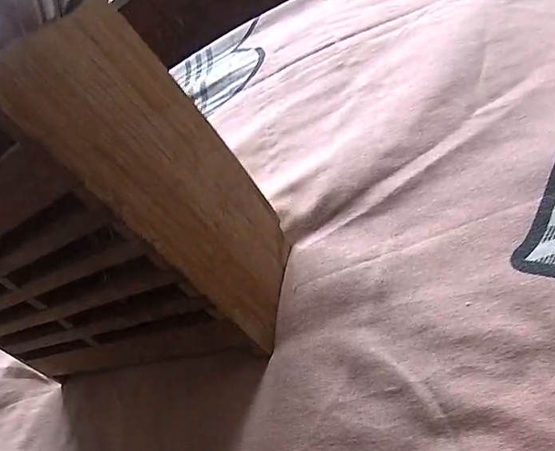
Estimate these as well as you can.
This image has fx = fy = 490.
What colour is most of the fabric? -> Pale pink
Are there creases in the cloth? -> Yes, the cloth has several visible creases.
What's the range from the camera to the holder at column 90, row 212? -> 133 mm
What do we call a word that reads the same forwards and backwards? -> A word that reads the same forwards and backwards is called a palindrome.
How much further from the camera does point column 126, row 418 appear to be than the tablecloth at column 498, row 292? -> 48 mm
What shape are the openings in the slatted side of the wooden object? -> Long and narrow, roughly rectangular
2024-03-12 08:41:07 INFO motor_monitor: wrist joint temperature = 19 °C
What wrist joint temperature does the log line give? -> The log line gives a wrist joint temperature of 19 °C.
